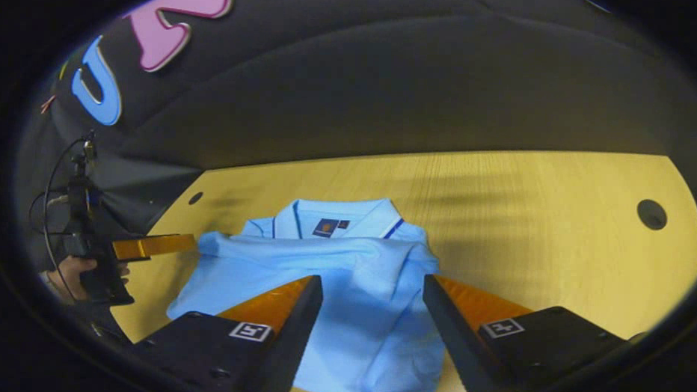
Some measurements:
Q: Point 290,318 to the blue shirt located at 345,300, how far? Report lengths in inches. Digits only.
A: 4.7
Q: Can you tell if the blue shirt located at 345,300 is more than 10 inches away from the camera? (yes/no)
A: no
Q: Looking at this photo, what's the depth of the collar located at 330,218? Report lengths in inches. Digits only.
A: 11.4
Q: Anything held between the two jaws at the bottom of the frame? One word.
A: Nothing
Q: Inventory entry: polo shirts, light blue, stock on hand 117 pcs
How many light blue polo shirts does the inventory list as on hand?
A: The inventory lists 117 pcs on hand.
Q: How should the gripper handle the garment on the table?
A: Pinch the fabric gently by an edge and move it slowly so it doesn't bunch up or snag.
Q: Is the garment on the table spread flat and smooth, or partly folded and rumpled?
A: Partly folded and rumpled
